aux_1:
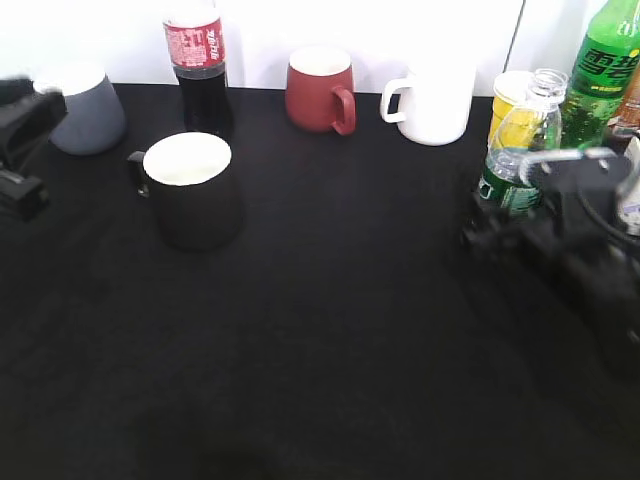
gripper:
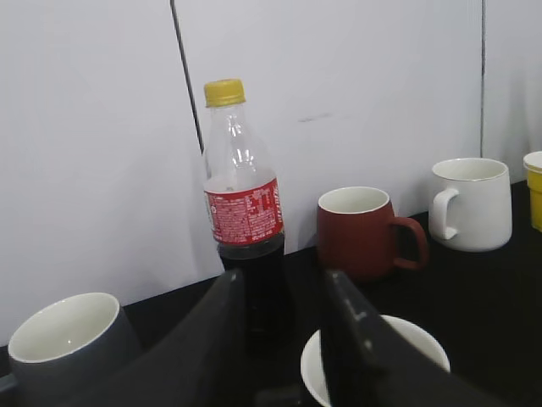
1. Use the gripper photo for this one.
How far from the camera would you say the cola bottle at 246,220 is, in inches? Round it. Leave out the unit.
12
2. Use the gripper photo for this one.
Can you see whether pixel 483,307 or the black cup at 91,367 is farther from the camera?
pixel 483,307
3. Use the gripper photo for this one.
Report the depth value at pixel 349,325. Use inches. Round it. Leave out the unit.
4
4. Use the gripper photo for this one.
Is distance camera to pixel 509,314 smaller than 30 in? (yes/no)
yes
